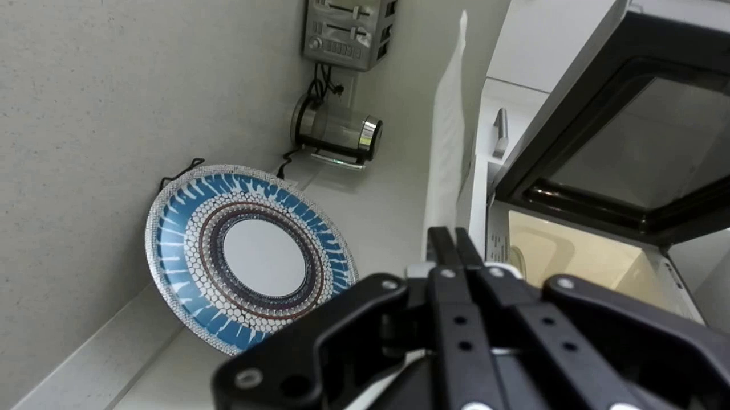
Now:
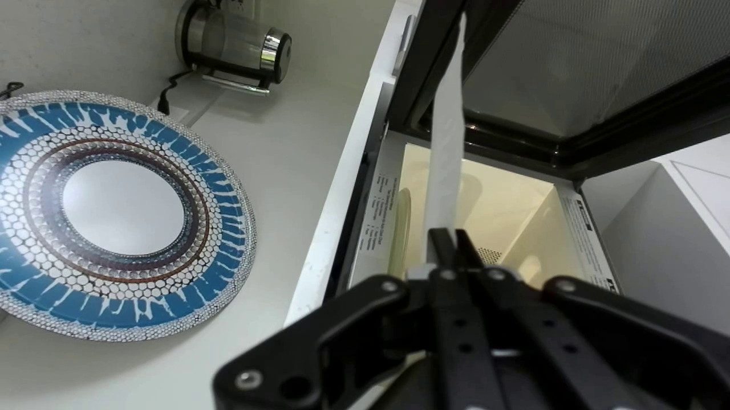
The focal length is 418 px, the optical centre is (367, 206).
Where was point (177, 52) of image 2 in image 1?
[291, 134]
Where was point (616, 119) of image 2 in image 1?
[696, 193]
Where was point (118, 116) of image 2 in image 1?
[258, 185]
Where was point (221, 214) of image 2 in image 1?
[332, 268]
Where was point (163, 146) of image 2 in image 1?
[289, 209]
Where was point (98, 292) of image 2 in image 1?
[247, 324]
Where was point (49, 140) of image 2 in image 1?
[214, 202]
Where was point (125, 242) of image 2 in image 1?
[265, 285]
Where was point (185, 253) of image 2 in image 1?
[307, 299]
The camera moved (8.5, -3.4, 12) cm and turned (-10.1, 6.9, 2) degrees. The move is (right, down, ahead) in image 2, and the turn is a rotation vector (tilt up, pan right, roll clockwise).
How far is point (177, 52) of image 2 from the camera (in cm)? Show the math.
Same point in image 1: (291, 134)
Lens distortion: small
Without the rotation = (291, 134) rotated by (10.1, -6.9, -2) degrees = (228, 55)
Shift in x = 228 - 177 = 51 px
Pixels from centre = 228 - 367 = -139 px
Depth = (focal length * move right - pixels from centre * move ahead) / shift = (418 * 8.5 - (-139) * 12) / 51 = (3553 - (-1668)) / 51 = 5221 / 51 = 102.4 cm
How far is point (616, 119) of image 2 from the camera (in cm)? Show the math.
Same point in image 1: (696, 193)
Lens distortion: small
Without the rotation = (696, 193) rotated by (10.1, -6.9, -2) degrees = (625, 112)
Shift in x = 625 - 616 = 9 px, too small to triangulate
Depth ~ 41.4 cm
